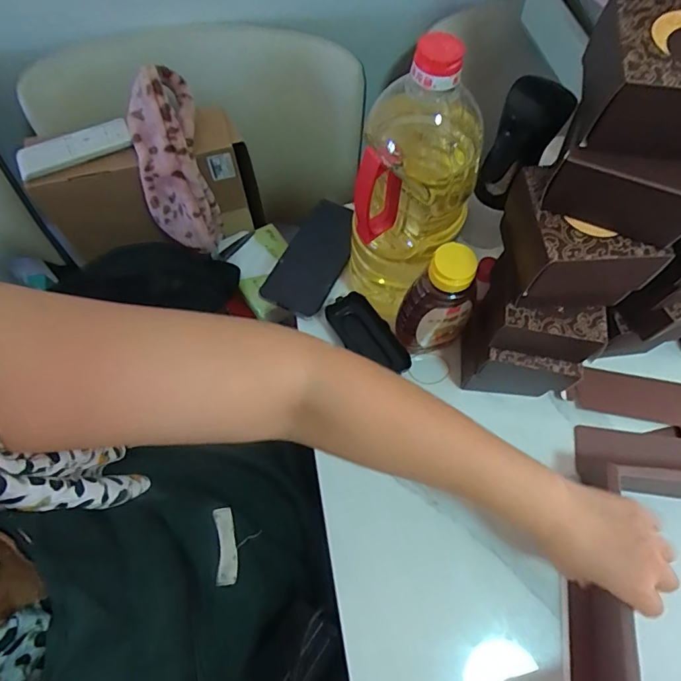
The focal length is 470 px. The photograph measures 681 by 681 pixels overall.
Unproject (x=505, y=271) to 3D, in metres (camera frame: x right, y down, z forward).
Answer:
(0.157, -0.066, 0.445)

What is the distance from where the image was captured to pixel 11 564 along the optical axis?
0.25 m

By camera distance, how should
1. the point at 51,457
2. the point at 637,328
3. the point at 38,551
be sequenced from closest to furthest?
the point at 38,551
the point at 51,457
the point at 637,328

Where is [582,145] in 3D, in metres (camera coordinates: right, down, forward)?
(0.152, -0.123, 0.296)

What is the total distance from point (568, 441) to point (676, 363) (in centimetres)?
16.2

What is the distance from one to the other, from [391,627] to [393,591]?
31 millimetres

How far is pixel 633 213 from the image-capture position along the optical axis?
31.8 cm

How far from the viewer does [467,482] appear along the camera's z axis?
349mm

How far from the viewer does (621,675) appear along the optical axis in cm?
36.5

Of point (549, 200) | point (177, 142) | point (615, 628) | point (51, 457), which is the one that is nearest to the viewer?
point (51, 457)

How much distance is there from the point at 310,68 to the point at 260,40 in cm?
9.3

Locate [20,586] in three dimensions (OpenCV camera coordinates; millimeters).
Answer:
(-167, 129, 245)

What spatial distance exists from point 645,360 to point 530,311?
0.744ft

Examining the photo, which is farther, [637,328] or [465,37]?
[465,37]

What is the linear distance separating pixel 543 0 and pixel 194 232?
56.8 centimetres

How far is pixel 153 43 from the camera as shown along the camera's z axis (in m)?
0.66

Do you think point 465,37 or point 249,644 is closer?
point 249,644

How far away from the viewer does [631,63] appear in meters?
0.26

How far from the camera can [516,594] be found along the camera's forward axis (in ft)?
1.44

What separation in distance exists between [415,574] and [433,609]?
0.03m

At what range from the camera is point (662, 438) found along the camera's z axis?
490mm

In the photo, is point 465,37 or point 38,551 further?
point 465,37

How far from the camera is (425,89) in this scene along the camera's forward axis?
33.3cm
